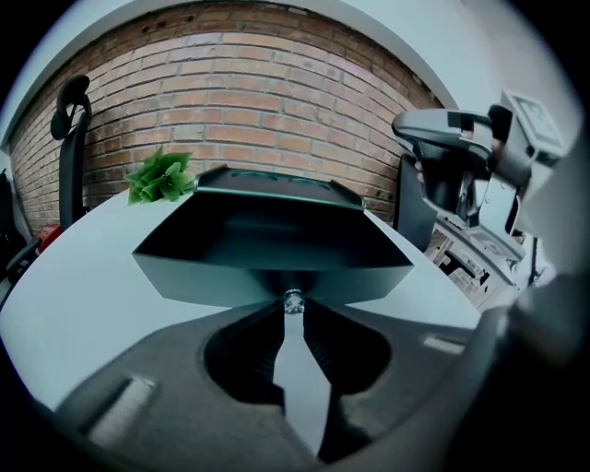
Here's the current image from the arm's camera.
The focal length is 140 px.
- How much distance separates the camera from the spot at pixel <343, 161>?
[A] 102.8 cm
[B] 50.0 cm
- [B]
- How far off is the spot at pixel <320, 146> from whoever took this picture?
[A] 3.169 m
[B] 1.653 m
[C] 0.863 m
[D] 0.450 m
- [D]
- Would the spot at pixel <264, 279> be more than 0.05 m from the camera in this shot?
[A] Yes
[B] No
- [A]
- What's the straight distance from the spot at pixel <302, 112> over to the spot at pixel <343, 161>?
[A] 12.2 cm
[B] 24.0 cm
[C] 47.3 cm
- [B]
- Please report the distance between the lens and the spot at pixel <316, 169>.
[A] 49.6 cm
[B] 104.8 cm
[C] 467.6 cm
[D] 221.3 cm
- [A]
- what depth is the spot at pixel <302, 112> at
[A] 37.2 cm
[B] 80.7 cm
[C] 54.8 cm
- [A]
